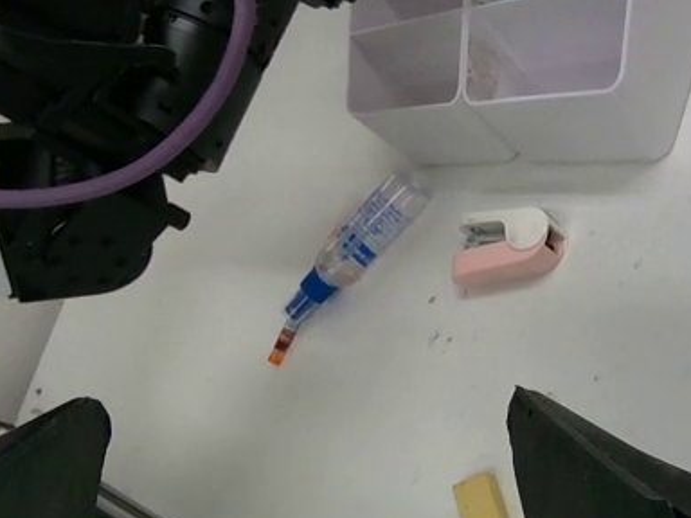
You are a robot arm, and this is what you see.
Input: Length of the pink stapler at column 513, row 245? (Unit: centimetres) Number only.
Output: 6.0
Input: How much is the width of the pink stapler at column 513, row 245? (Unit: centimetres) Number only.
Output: 4.0
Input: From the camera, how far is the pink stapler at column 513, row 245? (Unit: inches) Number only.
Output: 15.5
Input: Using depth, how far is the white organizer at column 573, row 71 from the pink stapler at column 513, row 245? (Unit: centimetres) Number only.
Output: 10.9
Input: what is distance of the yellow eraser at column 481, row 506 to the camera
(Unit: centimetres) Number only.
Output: 37.3
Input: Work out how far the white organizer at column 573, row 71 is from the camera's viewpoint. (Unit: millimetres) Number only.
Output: 406
